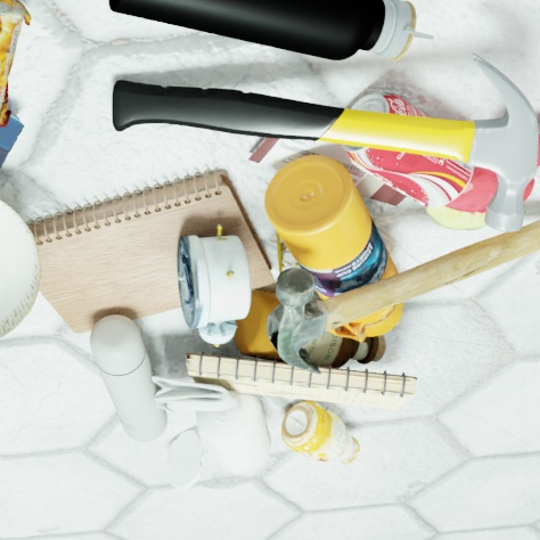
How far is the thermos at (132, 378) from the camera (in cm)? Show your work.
Edges: (108, 315), (148, 441)
True size parallel to the image plane ≈ 13.9 cm
Size in the image = sqrt((148 - 108)^2 + (441 - 315)^2) = 132 px
Focal length ≈ 1050 px
Distance = focal length * true size / size in the image = 1050 * 13.9 / 132 = 110.6 cm
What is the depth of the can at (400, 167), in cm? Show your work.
Edges: (350, 106), (460, 194)
True size parallel to the image plane ≈ 11.4 cm
Size in the image = sqrt((460 - 350)^2 + (194 - 106)^2) = 141 px
Distance = focal length * true size / size in the image = 1050 * 11.4 / 141 = 84.9 cm
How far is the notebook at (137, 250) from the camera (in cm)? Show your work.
Edges: (40, 283), (254, 230)
True size parallel to the image plane ≈ 20.5 cm
Size in the image = sqrt((254 - 40)^2 + (283 - 230)^2) = 220 px
Distance = focal length * true size / size in the image = 1050 * 20.5 / 220 = 97.8 cm
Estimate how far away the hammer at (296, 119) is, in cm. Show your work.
Edges: (116, 82), (524, 192)
True size parallel to the image plane ≈ 32.0 cm
Size in the image = sqrt((524 - 116)^2 + (192 - 82)^2) = 423 px
Distance = focal length * true size / size in the image = 1050 * 32.0 / 423 = 79.4 cm
